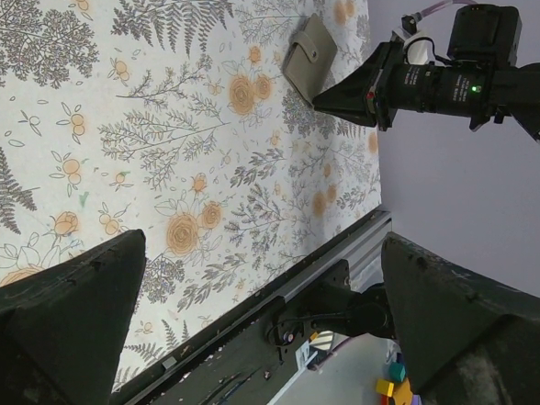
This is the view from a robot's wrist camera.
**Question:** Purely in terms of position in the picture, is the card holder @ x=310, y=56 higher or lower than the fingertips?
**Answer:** The card holder @ x=310, y=56 is higher in the picture.

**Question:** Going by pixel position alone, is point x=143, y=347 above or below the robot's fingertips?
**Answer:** In the picture, point x=143, y=347 is below the robot's fingertips.

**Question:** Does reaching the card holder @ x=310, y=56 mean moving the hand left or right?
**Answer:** The answer is right.

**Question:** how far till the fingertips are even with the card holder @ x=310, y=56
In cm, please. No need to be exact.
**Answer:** 40 centimetres or so.

